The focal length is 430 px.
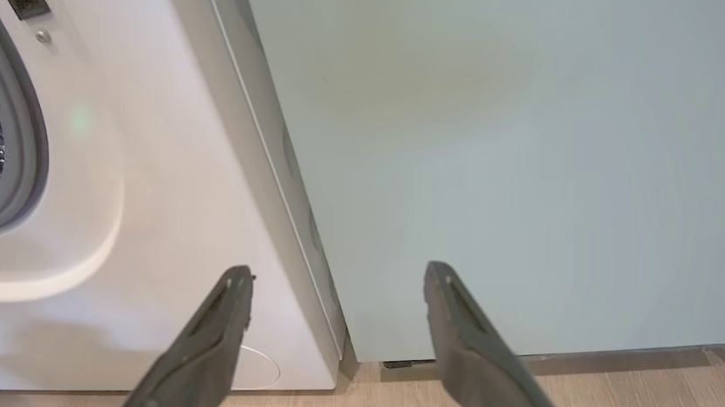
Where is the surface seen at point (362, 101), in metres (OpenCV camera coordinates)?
(0.000, -0.063, 0.264)

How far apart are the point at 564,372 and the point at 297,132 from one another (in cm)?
44.9

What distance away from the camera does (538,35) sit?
9.41 inches

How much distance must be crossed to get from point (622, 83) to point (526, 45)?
65 millimetres

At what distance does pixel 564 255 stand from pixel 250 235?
0.828ft

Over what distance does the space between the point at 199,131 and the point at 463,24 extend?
0.564 ft

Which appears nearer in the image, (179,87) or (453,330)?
(453,330)

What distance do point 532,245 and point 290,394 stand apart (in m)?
0.366

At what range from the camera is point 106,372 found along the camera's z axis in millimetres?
508

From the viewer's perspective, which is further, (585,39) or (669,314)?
(669,314)

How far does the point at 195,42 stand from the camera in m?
0.237

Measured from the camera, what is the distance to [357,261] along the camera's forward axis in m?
0.358

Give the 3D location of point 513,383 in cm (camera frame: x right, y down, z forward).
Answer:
(2.5, 3.0, 7.3)

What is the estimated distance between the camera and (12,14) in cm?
24.1

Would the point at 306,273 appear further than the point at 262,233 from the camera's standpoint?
Yes

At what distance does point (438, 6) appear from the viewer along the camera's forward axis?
22.8 centimetres

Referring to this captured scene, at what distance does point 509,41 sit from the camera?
0.241 m

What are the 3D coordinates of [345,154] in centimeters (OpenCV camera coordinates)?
(-1.2, -3.3, 28.8)

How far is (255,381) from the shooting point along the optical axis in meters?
0.500

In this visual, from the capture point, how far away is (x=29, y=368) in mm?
515

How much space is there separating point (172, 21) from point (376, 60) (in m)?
0.115

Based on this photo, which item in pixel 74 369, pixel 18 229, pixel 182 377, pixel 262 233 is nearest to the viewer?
pixel 182 377

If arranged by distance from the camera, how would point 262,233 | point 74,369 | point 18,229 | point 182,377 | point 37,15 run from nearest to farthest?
1. point 182,377
2. point 37,15
3. point 262,233
4. point 18,229
5. point 74,369
